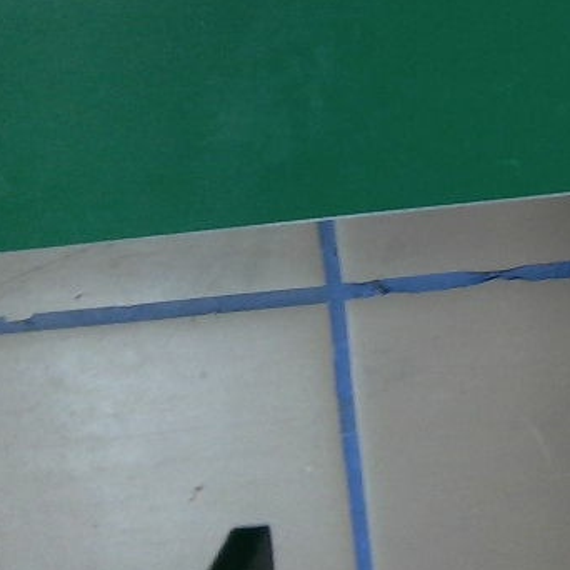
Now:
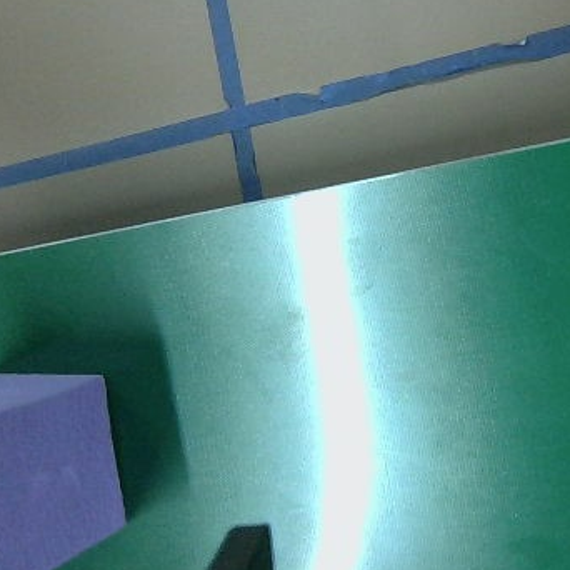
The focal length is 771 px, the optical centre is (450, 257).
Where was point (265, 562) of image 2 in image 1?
on the gripper
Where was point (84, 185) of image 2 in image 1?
out of view
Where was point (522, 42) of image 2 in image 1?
out of view
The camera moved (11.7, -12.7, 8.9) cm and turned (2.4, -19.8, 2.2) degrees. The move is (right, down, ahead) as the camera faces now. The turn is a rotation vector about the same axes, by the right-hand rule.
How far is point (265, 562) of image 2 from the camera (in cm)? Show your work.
Same point in image 1: it moves with the camera, so can't triangulate
Depth ~ 13.9 cm
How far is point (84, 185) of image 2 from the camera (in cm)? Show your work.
Same point in image 1: out of view, so can't triangulate
Depth ~ 36.9 cm
